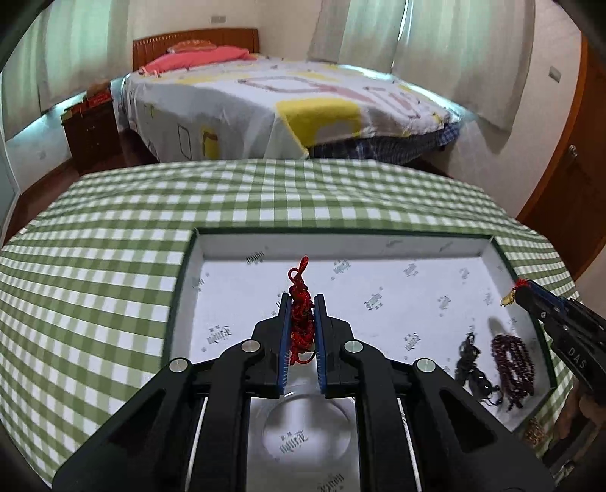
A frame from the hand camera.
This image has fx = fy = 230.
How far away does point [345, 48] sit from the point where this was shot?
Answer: around 1.281 metres
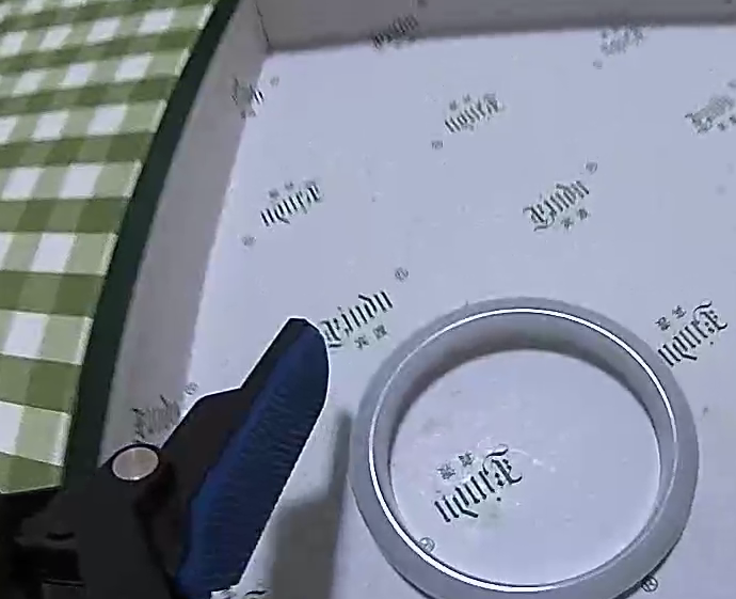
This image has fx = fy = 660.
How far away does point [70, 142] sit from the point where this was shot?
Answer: around 0.218 metres
